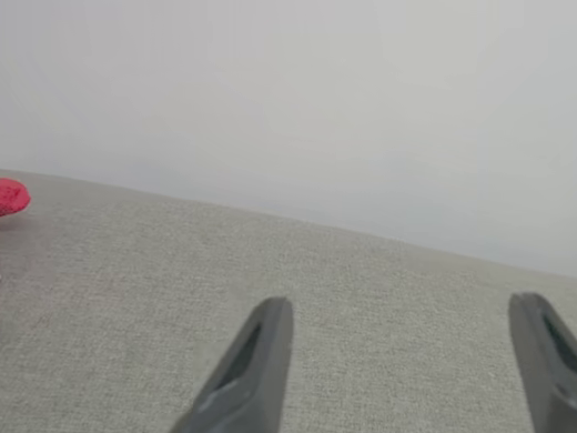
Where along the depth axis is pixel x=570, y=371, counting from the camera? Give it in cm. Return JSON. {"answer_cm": 7.2}
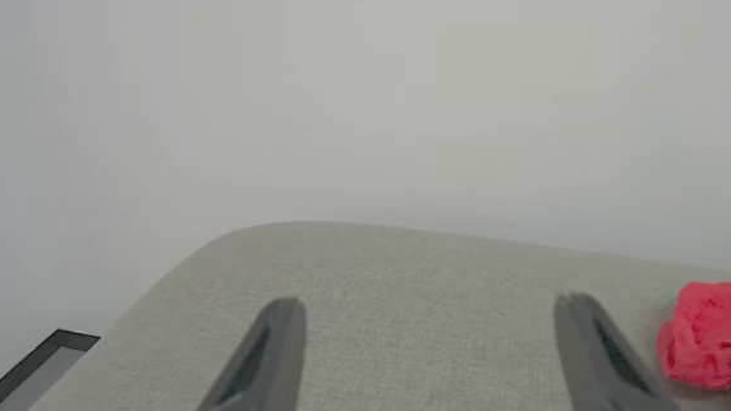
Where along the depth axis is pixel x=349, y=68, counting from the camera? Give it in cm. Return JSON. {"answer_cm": 57.3}
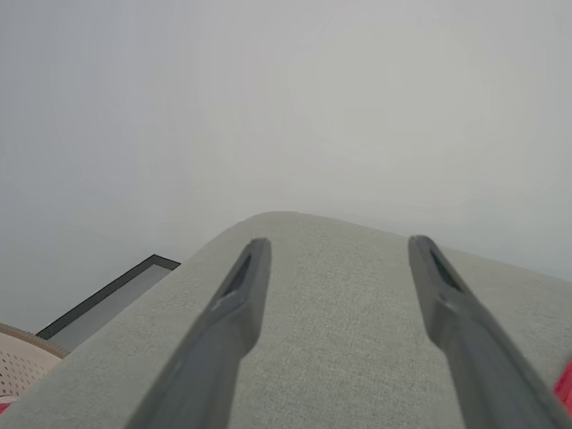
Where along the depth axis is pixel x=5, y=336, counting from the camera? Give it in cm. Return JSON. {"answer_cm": 59.0}
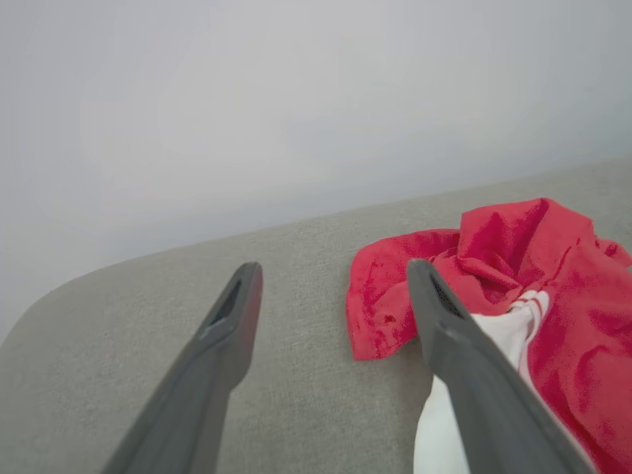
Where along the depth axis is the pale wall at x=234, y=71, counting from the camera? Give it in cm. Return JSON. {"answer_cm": 37.5}
